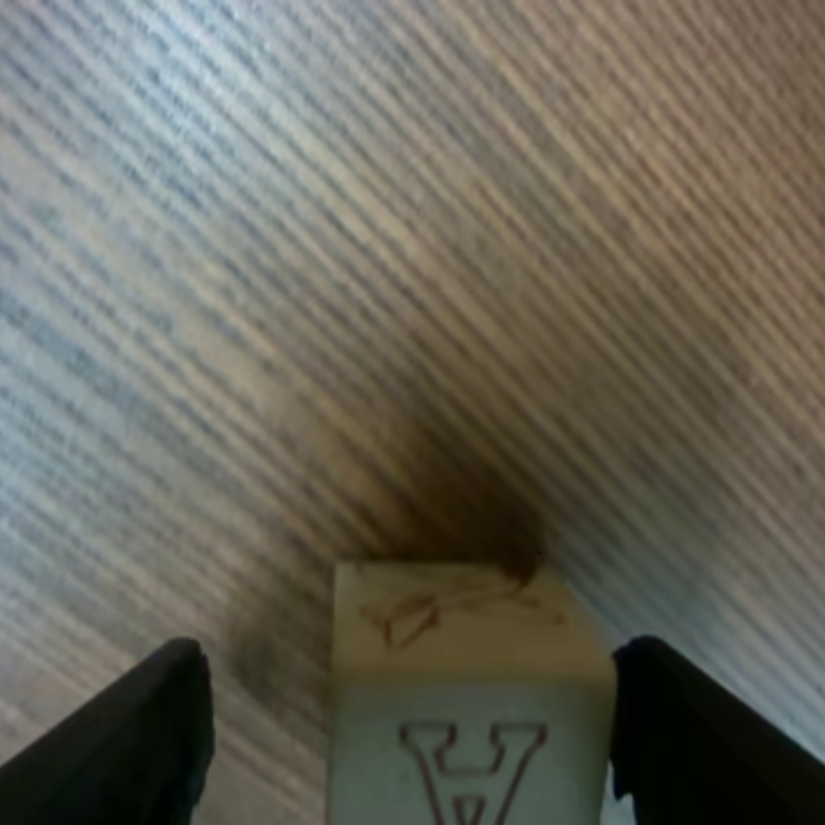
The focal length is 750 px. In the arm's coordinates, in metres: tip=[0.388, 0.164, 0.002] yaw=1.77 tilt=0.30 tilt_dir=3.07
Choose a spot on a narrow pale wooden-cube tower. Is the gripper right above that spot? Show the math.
Narrow pale wooden-cube tower: at (473, 663)
Spot straight below the gripper: (413, 677)
Error right in the picture ≈ 0.006 m
Error up in the picture ≈ 0.009 m
Picture right, in the arm's axes = (cos(yaw), sin(yaw)) = (cos(1.77), sin(1.77)) = (-0.198, 0.980)
Picture up, in the arm's axes = (-sin(yaw), cos(yaw)) = (-0.980, -0.198)
Move = error right × picture right + error up × picture up = 0.006 × (-0.198, 0.980) + 0.009 × (-0.980, -0.198) = (-0.010, 0.004) m
Goal = tip + move = (0.388, 0.164) + (-0.010, 0.004) = (0.378, 0.168) m
Length of the move = √((-0.010)² + 0.004²) = 0.011 m
Lined up (within 0.02 m)? 0.011 < 0.02, so yes
